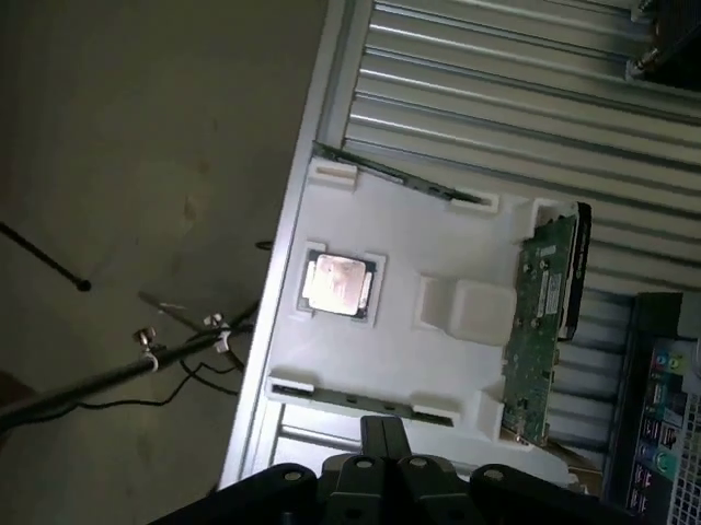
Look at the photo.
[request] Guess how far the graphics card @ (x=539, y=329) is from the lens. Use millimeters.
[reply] 284
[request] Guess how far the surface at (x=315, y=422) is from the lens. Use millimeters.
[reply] 344
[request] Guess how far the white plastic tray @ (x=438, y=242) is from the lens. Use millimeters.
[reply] 343
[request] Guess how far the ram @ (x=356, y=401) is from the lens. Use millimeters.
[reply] 325
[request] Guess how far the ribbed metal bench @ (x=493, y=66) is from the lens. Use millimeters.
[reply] 362
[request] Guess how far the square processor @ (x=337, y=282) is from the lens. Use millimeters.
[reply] 328
